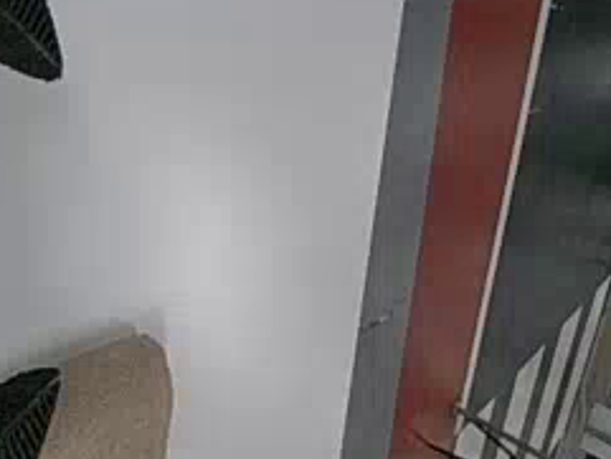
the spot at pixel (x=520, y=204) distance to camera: 330.7 cm
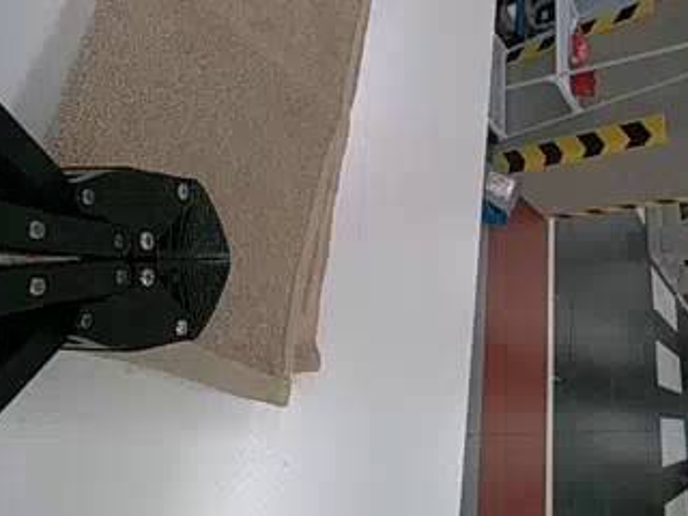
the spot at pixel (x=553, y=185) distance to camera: 248.7 cm
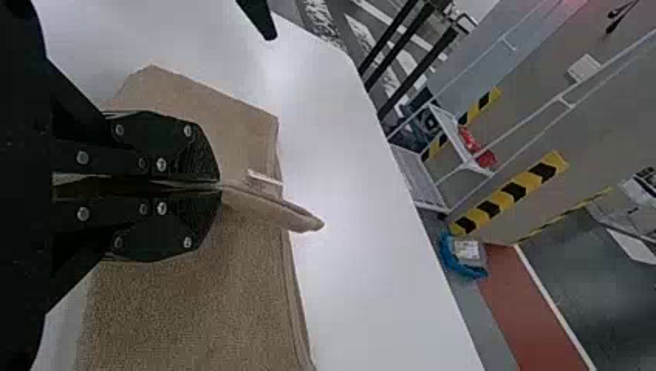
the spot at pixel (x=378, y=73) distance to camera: 250.7 cm
